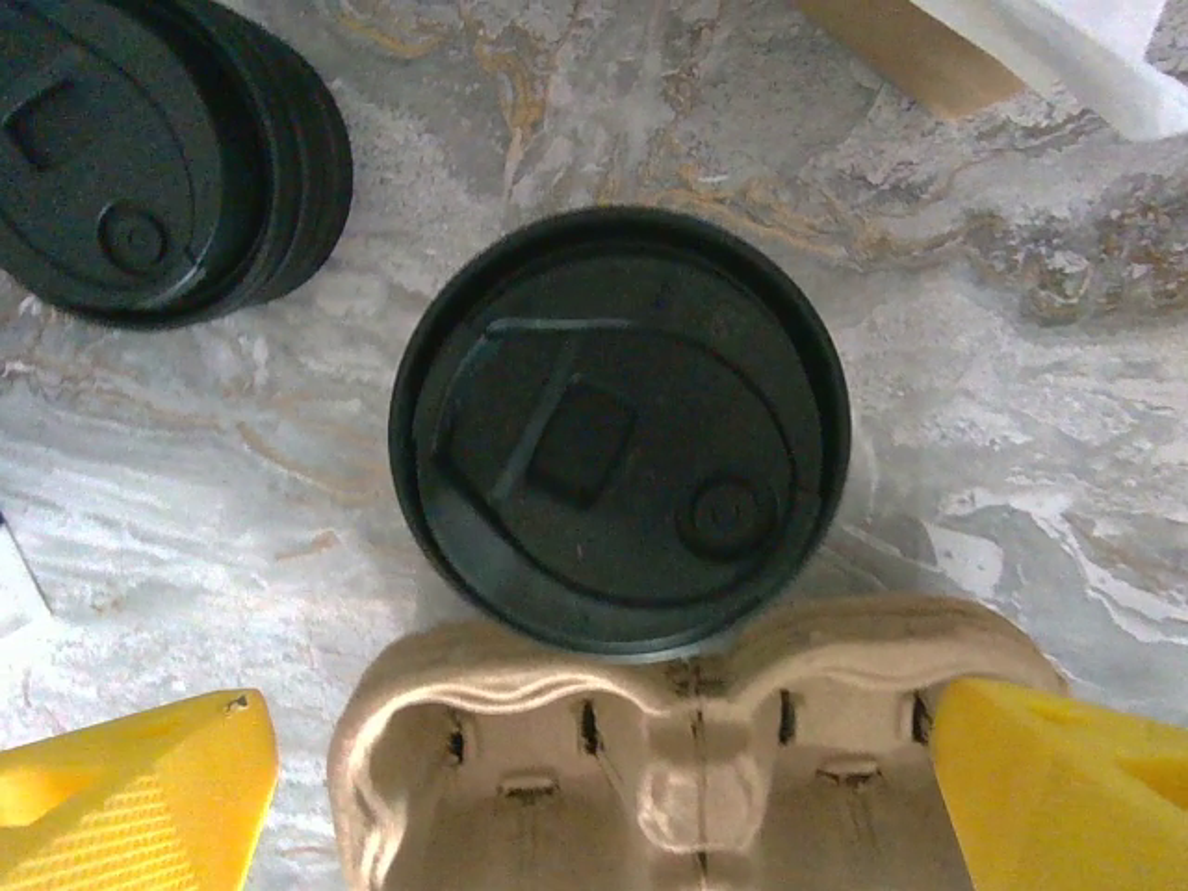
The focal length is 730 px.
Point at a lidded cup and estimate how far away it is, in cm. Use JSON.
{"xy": [622, 431], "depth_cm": 12.6}
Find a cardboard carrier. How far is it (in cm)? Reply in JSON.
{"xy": [687, 745], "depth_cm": 20.9}
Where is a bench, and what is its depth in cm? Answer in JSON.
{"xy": [1040, 466], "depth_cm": 25.1}
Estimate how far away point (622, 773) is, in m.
0.225
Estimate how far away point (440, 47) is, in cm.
22.4
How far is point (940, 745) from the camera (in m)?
0.093
